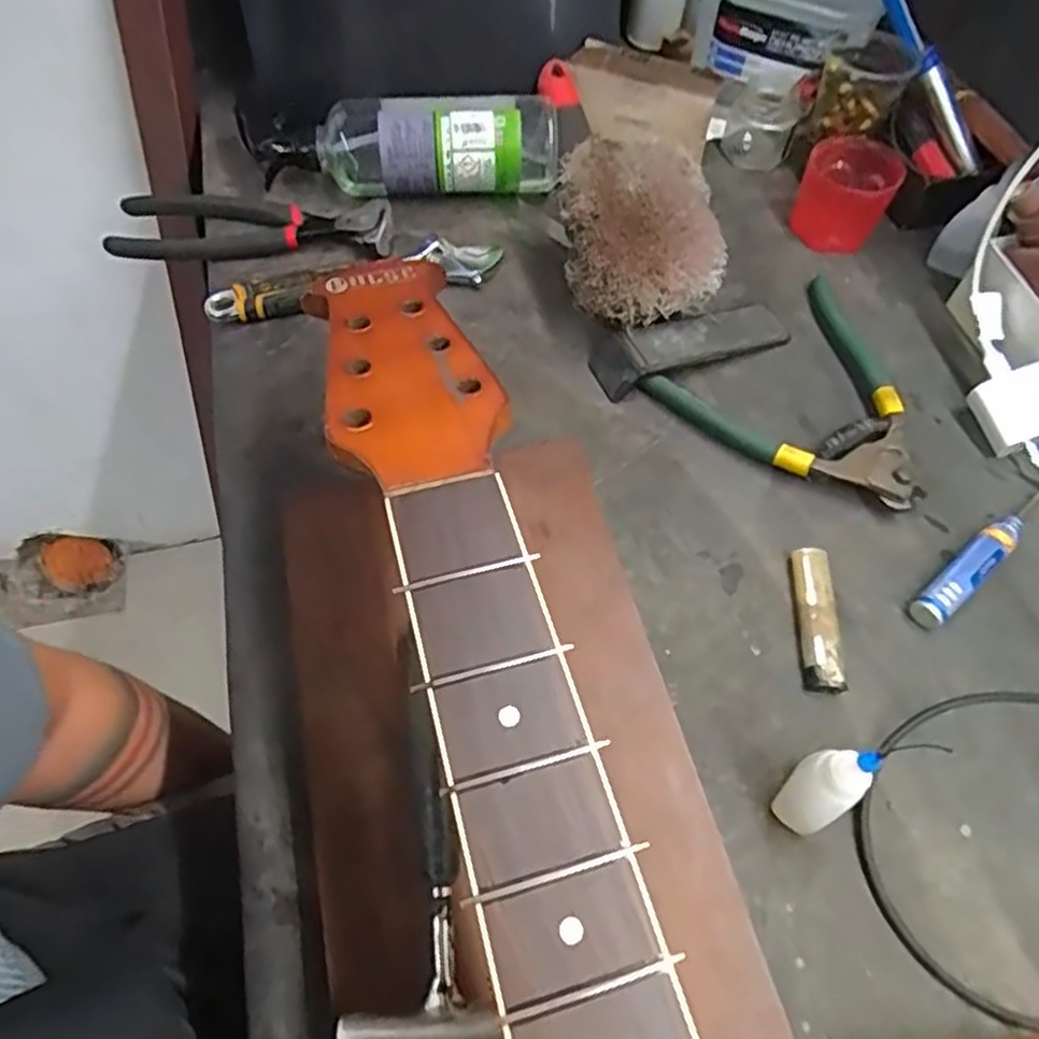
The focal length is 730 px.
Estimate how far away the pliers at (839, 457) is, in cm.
47.1
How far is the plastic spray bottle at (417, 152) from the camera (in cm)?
54.3
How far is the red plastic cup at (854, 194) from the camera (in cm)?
54.5
